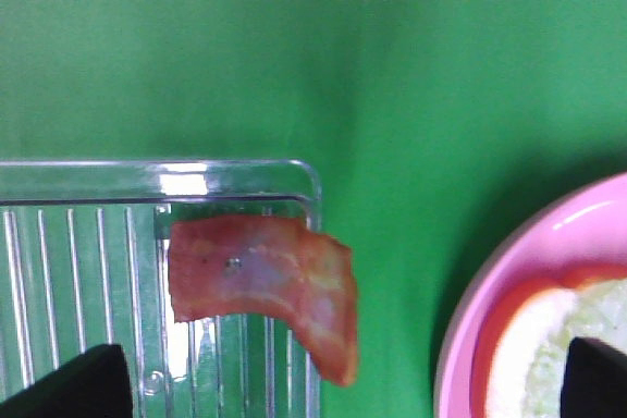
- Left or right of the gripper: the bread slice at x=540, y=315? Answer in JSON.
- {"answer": "right"}
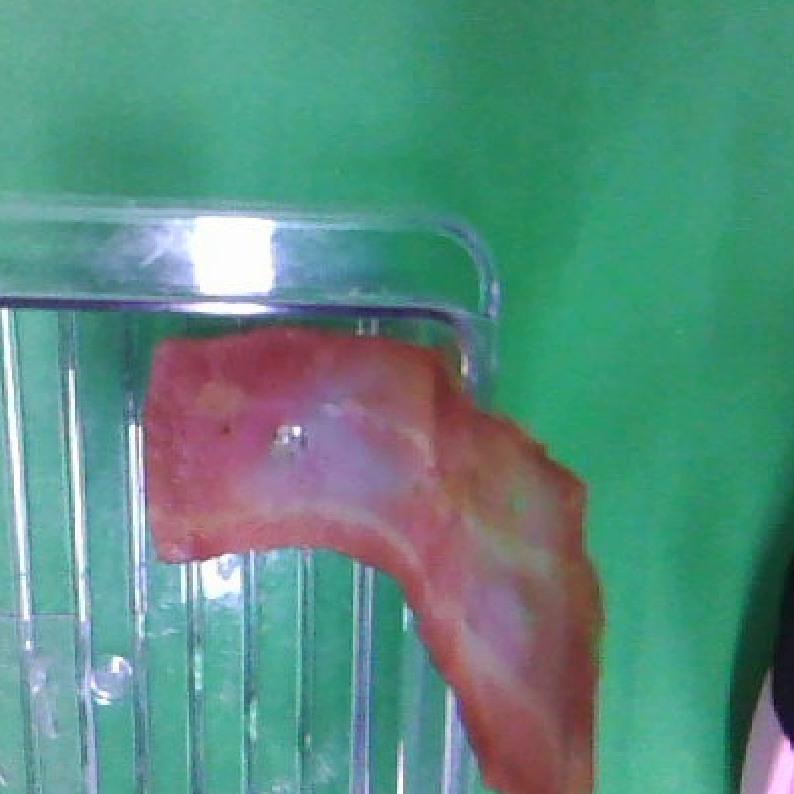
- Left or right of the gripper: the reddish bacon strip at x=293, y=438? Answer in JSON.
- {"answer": "left"}
